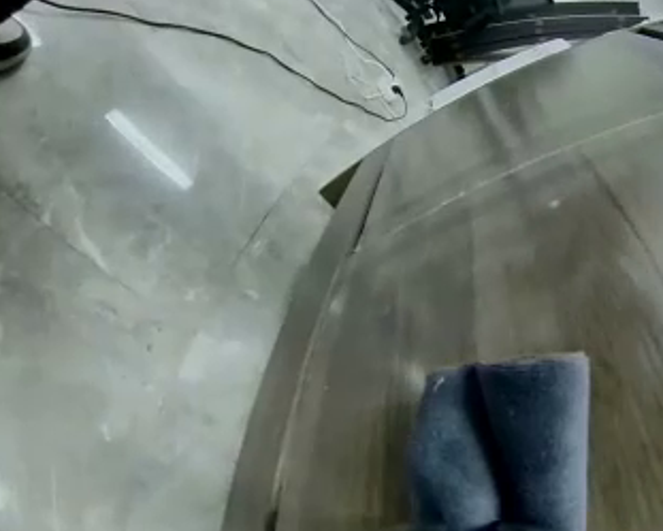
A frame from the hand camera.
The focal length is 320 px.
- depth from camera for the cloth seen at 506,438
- 4 in
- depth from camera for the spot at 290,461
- 8 in
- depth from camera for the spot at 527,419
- 4 in
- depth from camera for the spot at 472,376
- 5 in
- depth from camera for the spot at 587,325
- 4 in
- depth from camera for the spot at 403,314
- 9 in
